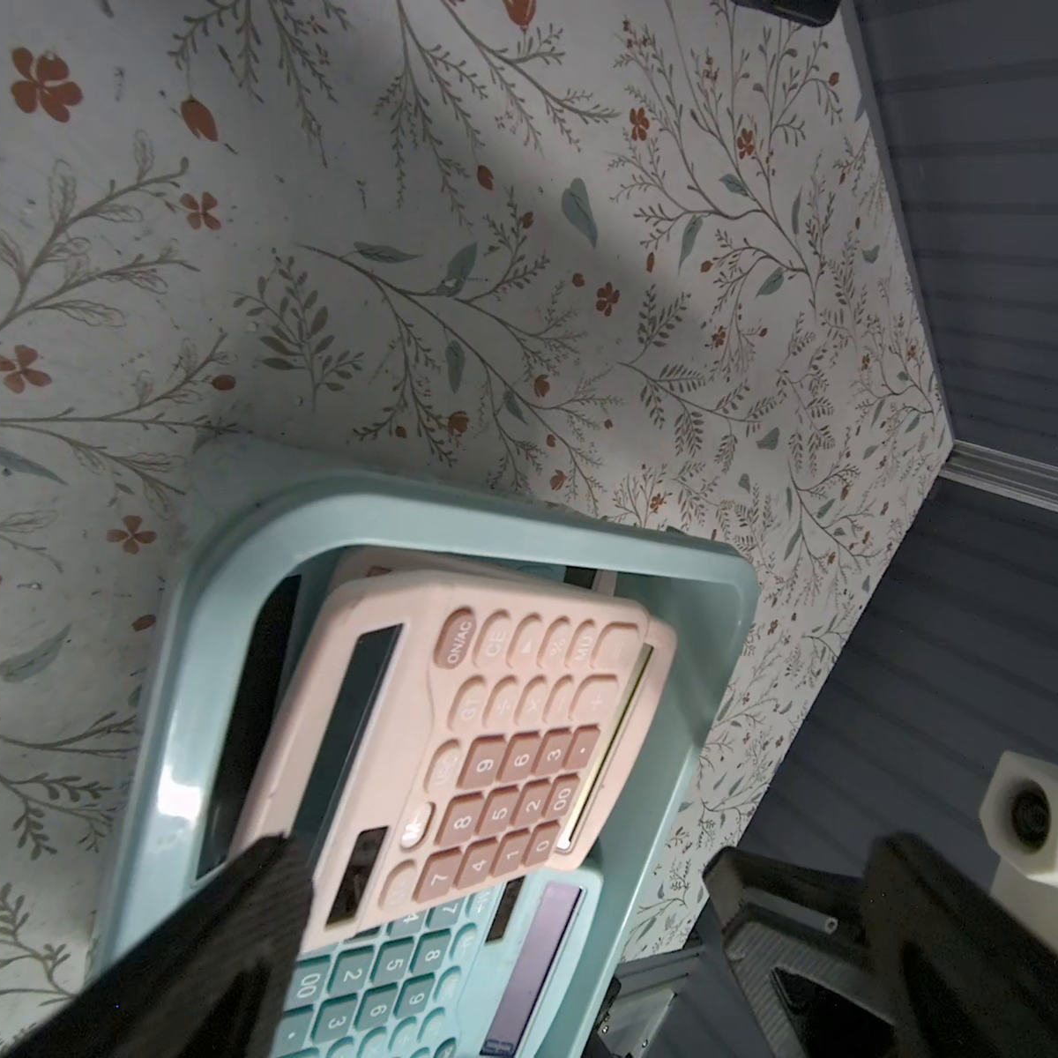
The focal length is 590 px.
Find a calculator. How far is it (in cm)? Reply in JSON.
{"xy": [476, 689], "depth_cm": 19.3}
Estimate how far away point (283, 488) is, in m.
0.120
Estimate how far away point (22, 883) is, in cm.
24.5
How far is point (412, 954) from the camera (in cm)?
24.5
